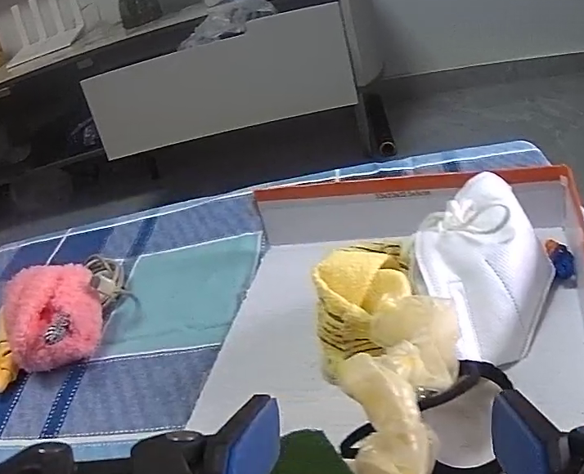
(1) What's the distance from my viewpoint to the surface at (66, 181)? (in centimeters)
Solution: 170.7 centimeters
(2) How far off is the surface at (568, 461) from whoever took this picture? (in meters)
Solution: 0.086 meters
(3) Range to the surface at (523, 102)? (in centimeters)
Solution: 157.9 centimeters
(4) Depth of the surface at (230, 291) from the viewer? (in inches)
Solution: 17.5 inches
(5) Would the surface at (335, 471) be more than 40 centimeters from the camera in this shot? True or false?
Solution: false
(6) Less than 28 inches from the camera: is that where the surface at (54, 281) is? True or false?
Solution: true
